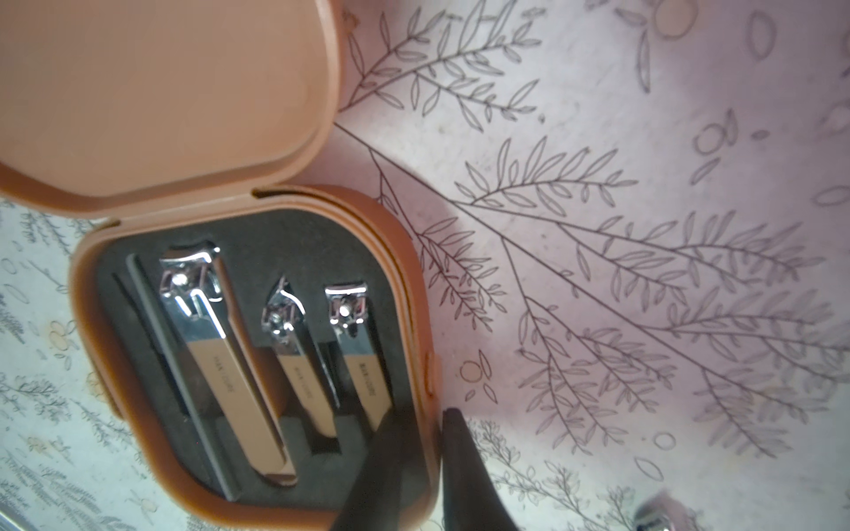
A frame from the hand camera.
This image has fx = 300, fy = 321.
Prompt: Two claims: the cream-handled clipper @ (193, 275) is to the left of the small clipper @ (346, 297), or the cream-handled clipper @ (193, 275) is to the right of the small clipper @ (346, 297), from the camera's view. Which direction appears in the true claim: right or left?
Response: left

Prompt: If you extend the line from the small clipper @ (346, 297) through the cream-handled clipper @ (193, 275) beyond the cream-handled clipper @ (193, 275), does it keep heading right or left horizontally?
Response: left

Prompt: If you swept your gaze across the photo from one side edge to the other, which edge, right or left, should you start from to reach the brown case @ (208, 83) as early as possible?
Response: left

